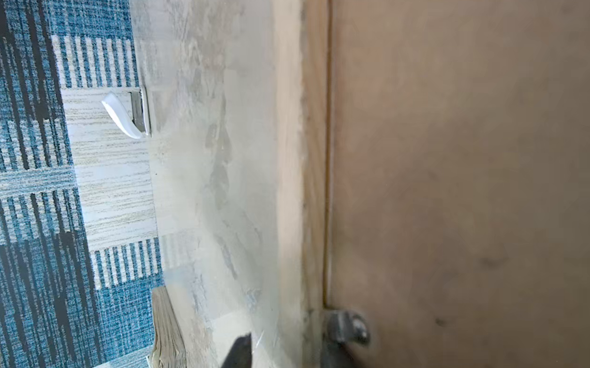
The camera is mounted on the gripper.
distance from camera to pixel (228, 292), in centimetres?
around 22.0 cm
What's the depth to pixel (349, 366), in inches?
around 3.2 in
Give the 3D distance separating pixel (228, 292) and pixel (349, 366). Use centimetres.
around 15.4 cm
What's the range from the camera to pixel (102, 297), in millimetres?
around 564 mm
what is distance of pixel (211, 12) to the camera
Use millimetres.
around 169 mm
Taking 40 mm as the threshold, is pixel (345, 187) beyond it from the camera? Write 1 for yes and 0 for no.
1
